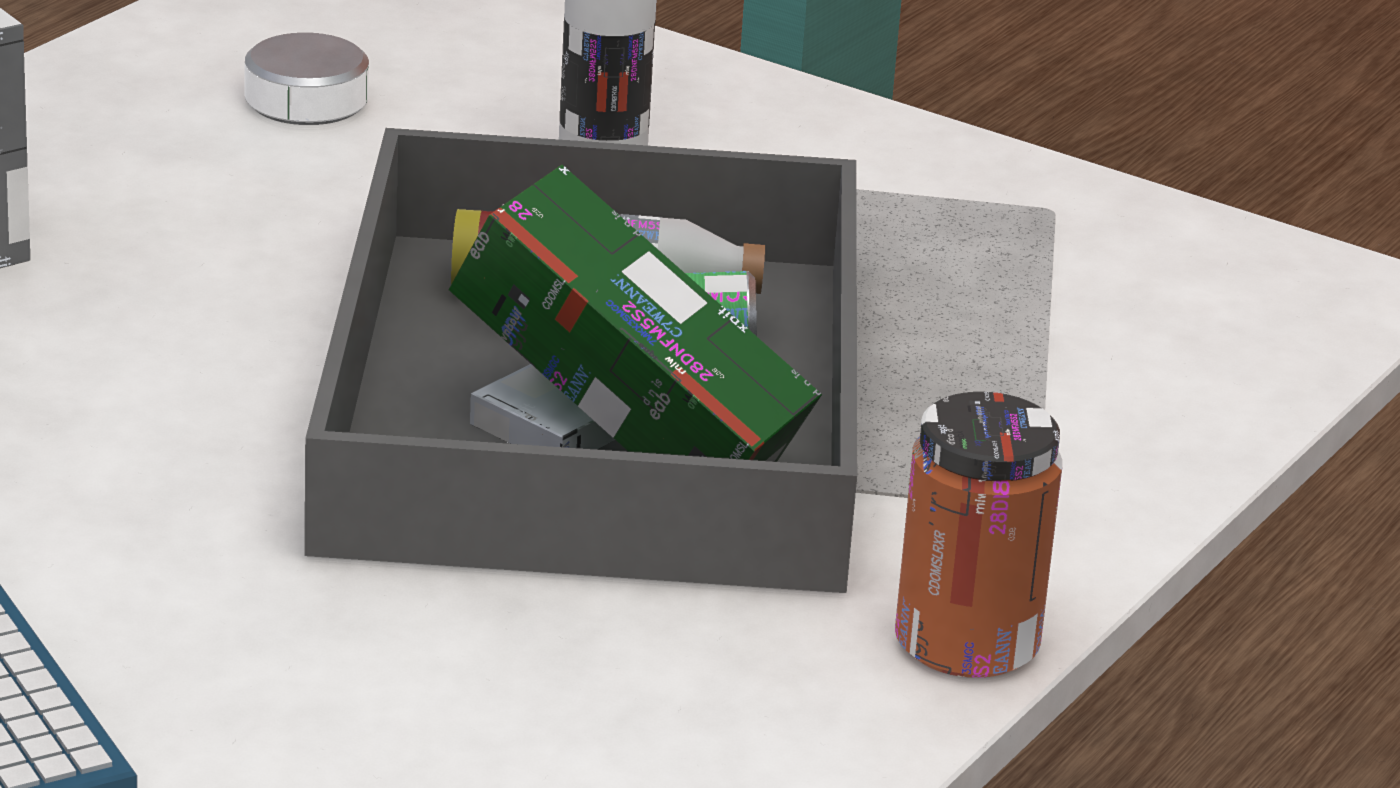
(1) Which would the camera see as farther away: the box seen at x=627, y=330 or the can seen at x=306, y=78?
(A) the box
(B) the can
Solution: B
(2) Looking at this photo, is point x=823, y=309 or the jar seen at x=979, y=534 farther from where the picture was taken?
(A) the jar seen at x=979, y=534
(B) point x=823, y=309
Solution: B
(3) So how far is the can seen at x=306, y=78 from the jar seen at x=979, y=534?
(A) 77 cm
(B) 43 cm
Solution: A
